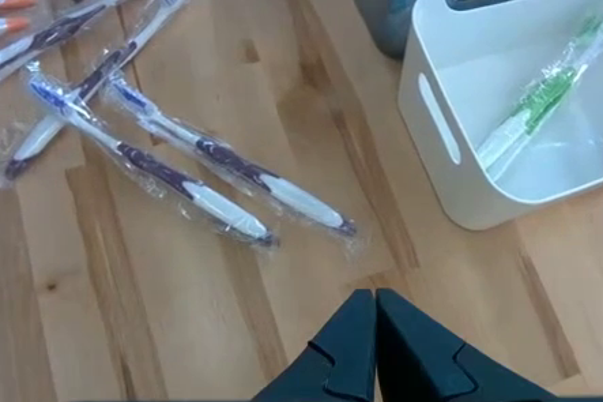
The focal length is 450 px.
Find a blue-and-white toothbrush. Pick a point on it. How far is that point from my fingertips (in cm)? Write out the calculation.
Where the fingertips would meet: at (383, 311), depth ~ 10.9 cm
Blue-and-white toothbrush: at (238, 224), depth ~ 28.5 cm
Forward = object depth - fingertip depth = 28.5 - 10.9 = 17.6 cm
Right of the fingertips ~ -7.6 cm
Down from the fingertips ~ -2.6 cm
Straight-line distance = sqrt(forward**2 + right**2 + down**2) = sqrt(17.6**2 + (-7.6)**2 + (-2.6)**2) = 19.3 cm
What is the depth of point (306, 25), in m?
0.332
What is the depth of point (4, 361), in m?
0.256
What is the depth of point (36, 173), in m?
0.284
